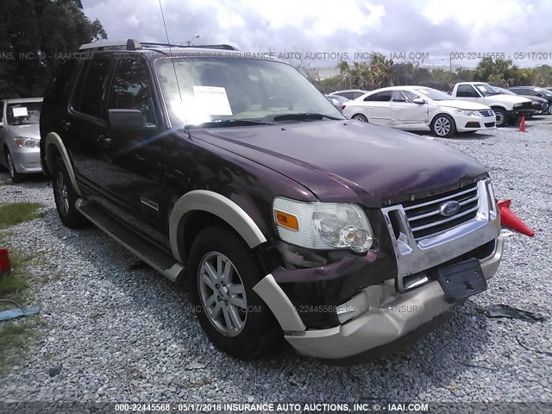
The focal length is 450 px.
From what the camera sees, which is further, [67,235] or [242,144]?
[67,235]

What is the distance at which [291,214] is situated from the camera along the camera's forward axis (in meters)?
2.25

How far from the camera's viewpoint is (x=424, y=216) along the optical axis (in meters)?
2.46

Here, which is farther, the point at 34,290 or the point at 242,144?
the point at 34,290

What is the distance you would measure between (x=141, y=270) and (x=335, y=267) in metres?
2.47

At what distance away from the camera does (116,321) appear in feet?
10.7

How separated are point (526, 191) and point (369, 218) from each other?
538 cm

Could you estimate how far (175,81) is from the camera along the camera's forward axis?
132 inches

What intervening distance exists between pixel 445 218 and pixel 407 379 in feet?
3.14

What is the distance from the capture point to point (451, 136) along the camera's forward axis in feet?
42.1

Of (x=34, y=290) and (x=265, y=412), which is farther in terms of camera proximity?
(x=34, y=290)

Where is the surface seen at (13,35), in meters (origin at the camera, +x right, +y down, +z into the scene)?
(-8.58, -5.60, 14.61)

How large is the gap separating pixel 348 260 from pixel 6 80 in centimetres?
1575

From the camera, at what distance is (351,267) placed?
86.0 inches

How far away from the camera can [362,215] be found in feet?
7.42

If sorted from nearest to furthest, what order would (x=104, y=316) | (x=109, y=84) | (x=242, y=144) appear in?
(x=242, y=144) → (x=104, y=316) → (x=109, y=84)

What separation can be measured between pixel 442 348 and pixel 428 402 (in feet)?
1.71

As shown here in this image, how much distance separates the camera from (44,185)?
8.16 m

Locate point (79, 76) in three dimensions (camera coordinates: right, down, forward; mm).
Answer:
(-2017, -1343, 4594)

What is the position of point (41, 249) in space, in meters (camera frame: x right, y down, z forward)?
(-2.44, 0.45, 4.66)

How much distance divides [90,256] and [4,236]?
1.49m

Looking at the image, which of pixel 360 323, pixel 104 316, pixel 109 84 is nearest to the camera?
pixel 360 323

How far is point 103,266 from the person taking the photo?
420cm
